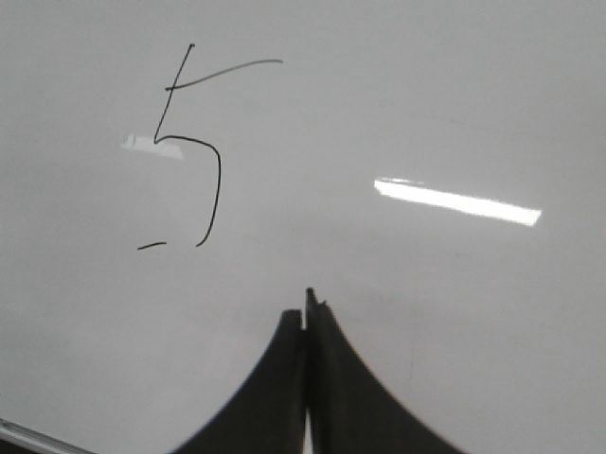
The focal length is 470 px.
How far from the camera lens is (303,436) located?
0.212 feet

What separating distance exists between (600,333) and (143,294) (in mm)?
367

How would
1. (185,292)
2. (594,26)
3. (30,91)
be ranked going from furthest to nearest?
(30,91) → (185,292) → (594,26)

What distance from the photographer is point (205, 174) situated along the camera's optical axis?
1.335 feet

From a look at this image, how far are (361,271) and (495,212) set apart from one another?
0.112m

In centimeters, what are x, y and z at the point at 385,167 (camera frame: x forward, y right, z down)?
(37.2, 6.8, -3.8)

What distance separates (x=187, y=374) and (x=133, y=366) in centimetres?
5.3

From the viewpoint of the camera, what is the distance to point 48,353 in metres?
0.444

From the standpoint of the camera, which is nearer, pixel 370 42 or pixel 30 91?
pixel 370 42

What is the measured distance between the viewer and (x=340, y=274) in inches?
14.97

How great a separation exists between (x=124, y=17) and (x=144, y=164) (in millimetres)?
133

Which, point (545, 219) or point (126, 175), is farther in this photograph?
point (126, 175)

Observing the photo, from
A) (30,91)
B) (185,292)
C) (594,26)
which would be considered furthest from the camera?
(30,91)

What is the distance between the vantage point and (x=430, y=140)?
0.364 m

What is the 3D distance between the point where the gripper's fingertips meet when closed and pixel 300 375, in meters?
0.033

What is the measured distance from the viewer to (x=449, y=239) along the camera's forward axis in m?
0.361

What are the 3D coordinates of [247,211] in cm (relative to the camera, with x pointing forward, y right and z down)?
(39.9, -4.5, -0.4)

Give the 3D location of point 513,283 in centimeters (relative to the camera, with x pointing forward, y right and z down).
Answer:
(35.1, 16.0, 5.0)

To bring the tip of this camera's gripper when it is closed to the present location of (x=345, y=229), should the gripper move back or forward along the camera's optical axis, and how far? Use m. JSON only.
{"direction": "forward", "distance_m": 0.263}

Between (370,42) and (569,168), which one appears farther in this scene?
(370,42)

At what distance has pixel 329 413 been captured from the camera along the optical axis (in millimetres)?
72

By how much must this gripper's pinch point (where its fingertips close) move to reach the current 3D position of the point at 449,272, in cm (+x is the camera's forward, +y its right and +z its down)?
(24.5, 11.2, 1.2)

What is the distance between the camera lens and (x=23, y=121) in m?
0.449

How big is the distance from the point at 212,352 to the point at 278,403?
0.351 metres

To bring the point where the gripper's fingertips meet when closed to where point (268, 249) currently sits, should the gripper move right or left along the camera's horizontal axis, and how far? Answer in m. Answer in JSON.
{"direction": "left", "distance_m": 0.030}

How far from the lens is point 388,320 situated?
372 mm
